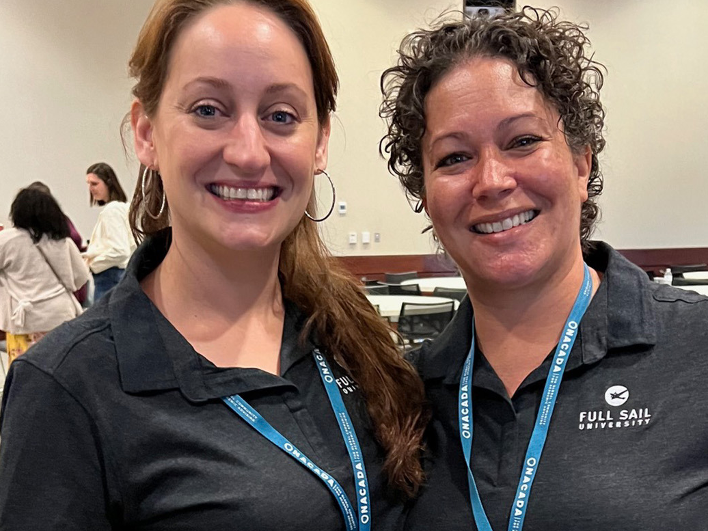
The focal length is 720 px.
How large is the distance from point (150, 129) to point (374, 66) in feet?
27.2

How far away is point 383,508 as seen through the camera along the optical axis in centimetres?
125

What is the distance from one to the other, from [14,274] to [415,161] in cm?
436

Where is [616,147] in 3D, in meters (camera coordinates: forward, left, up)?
(9.52, -3.60, 1.62)

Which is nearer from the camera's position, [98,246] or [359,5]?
[98,246]

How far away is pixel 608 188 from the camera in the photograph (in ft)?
31.2

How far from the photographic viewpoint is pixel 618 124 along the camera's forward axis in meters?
9.50

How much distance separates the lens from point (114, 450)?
1071 millimetres

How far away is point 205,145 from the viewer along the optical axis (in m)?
1.17

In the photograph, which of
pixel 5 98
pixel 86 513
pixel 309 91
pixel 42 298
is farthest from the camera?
pixel 5 98

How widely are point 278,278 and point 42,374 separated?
495 millimetres

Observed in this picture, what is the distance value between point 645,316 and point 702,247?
975cm

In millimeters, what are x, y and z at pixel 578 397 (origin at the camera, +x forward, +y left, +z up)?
(1185, -380, -223)

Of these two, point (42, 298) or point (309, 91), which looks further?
point (42, 298)

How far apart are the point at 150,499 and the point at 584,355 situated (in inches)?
28.7

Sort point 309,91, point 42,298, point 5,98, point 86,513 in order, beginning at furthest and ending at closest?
point 5,98 > point 42,298 > point 309,91 > point 86,513

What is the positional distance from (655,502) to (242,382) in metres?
0.67

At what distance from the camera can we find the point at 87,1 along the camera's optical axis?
8769 mm

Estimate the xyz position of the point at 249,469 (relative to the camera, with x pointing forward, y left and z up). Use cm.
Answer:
(110, 16, -31)

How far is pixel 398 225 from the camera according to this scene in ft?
30.5

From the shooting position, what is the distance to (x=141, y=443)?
3.54 ft

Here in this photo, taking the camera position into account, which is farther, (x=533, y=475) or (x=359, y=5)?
(x=359, y=5)

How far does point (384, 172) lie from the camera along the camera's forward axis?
918 cm
